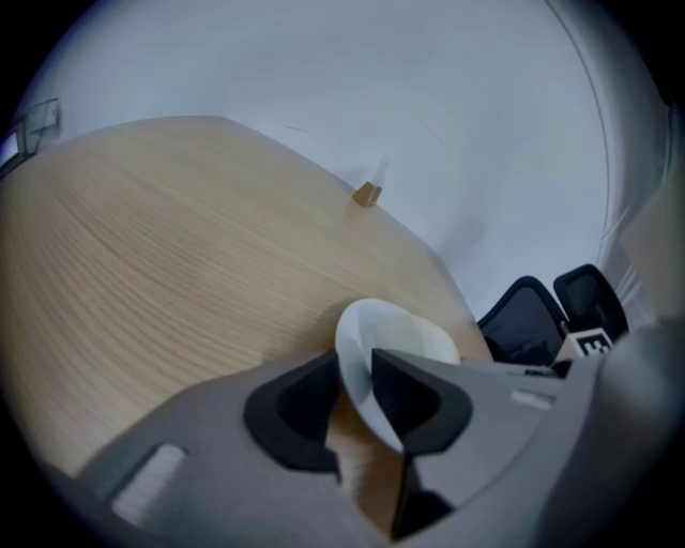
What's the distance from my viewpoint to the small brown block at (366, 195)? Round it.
39 cm
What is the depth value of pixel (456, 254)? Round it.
63 cm
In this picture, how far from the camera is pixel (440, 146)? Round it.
39 cm
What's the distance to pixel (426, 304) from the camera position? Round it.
27 cm
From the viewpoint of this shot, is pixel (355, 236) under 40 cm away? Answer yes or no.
yes
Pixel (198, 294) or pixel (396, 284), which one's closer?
pixel (198, 294)
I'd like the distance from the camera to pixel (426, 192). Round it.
48 cm
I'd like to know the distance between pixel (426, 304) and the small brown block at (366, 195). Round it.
30 cm
